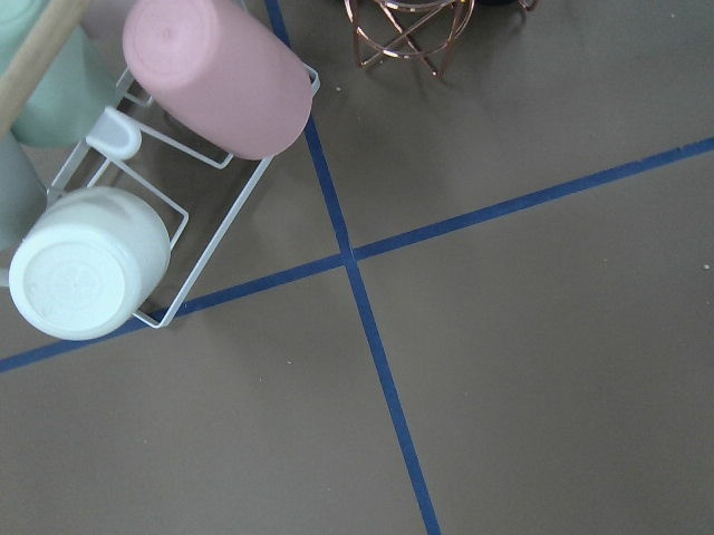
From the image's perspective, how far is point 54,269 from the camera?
0.243 meters

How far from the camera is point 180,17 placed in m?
0.252

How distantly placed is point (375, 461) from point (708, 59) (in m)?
0.404

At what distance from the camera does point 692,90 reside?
1.308 ft

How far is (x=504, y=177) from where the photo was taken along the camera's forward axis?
1.316 feet

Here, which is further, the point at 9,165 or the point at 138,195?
the point at 138,195

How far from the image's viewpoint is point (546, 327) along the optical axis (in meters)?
0.397

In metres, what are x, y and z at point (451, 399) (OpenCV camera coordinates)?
(0.072, 0.099, 0.398)

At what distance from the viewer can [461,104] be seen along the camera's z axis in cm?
40.4

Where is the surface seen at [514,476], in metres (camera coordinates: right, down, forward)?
(0.120, 0.157, 0.395)

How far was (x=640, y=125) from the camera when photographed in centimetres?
39.9

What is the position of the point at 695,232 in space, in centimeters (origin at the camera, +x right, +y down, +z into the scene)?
(25.8, -2.9, 39.5)

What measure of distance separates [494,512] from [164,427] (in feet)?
0.860

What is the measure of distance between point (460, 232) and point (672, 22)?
0.232 m

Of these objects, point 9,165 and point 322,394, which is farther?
point 322,394

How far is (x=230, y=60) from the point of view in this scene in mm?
262

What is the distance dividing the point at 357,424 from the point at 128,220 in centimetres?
22.6

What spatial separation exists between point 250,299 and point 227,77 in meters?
0.185

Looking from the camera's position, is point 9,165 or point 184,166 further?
point 184,166

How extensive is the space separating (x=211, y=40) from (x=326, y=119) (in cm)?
16.1

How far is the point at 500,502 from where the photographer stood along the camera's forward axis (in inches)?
15.53
